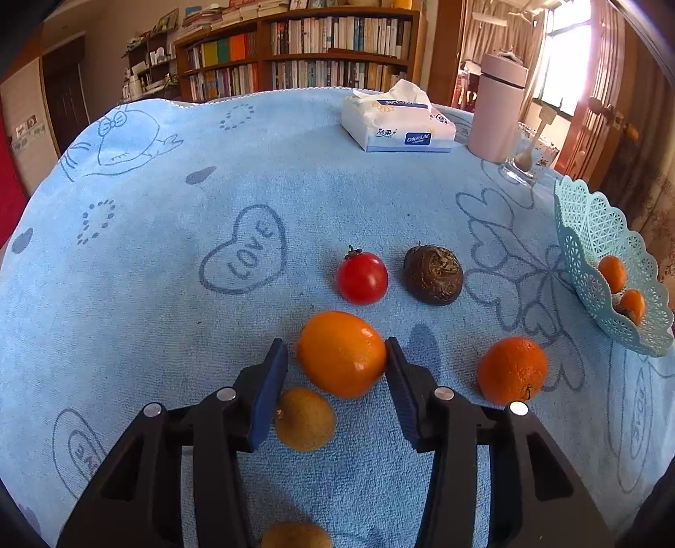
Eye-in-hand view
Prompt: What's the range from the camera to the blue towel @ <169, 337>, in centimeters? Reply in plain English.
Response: The distance from the camera to the blue towel @ <169, 337> is 12.5 cm.

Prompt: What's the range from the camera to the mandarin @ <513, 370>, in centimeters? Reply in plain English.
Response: The distance from the camera to the mandarin @ <513, 370> is 9.4 cm.

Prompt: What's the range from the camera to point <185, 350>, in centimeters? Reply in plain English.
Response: The distance from the camera to point <185, 350> is 12.1 cm.

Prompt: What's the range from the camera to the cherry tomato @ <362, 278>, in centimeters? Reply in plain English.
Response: The distance from the camera to the cherry tomato @ <362, 278> is 13.6 cm.

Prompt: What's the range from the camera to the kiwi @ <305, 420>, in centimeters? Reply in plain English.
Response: The distance from the camera to the kiwi @ <305, 420> is 8.8 cm.

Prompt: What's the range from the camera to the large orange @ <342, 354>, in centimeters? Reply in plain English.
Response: The distance from the camera to the large orange @ <342, 354> is 10.0 cm.

